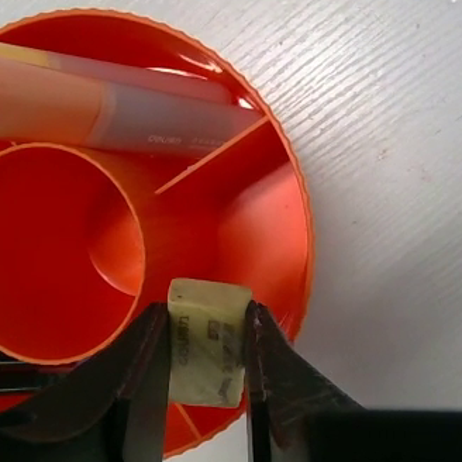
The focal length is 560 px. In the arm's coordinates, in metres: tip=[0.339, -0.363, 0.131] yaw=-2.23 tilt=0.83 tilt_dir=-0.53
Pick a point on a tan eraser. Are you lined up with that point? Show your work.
Tan eraser: at (209, 361)
Spot straight below the gripper: (209, 316)
Offset right in the picture ≈ 0.002 m
Offset up in the picture ≈ -0.010 m
Picture right, in the arm's axes = (cos(yaw), sin(yaw)) = (cos(-2.23), sin(-2.23)) = (-0.612, -0.790)
Picture up, in the arm's axes = (-sin(yaw), cos(yaw)) = (0.790, -0.612)
Move = offset right * picture right + offset up * picture up = 0.002 * (-0.612, -0.790) + (-0.010) * (0.790, -0.612) = (-0.009, 0.005) m
New position = tip + move = (0.339, -0.363) + (-0.009, 0.005) = (0.330, -0.358) m
Length of the move = sqrt((-0.009)^2 + 0.005^2) = 0.010 m
Lined up (within 0.02 m)? 0.010 < 0.02, so yes
